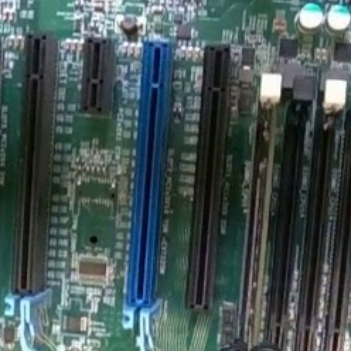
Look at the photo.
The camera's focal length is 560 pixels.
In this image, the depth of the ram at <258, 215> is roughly 19.2 centimetres.
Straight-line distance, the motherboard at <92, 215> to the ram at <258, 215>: 5.9 centimetres.
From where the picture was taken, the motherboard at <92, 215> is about 20.1 centimetres away.
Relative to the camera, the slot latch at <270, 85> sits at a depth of 17.6 centimetres.
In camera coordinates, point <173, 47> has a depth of 19.7 centimetres.
